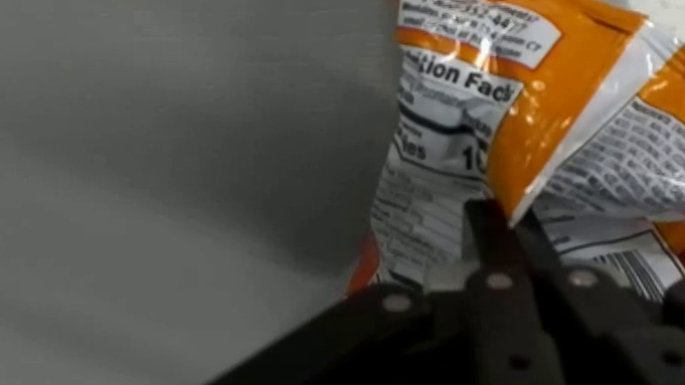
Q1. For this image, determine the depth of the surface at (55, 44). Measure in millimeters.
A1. roughly 249 mm

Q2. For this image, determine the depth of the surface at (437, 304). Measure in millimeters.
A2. roughly 123 mm

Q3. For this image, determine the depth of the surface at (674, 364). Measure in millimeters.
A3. roughly 95 mm

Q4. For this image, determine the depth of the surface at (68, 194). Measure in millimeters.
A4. roughly 269 mm

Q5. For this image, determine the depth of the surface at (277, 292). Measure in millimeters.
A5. roughly 274 mm

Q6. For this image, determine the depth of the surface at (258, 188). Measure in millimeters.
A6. roughly 260 mm

